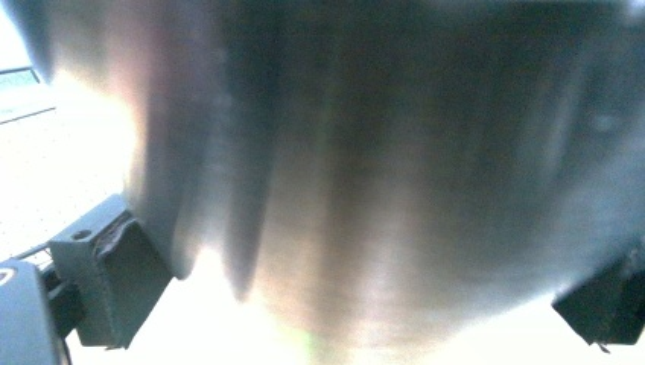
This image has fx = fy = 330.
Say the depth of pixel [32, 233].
27.6 centimetres
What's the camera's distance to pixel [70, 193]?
30.6 centimetres
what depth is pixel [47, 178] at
31.4 centimetres
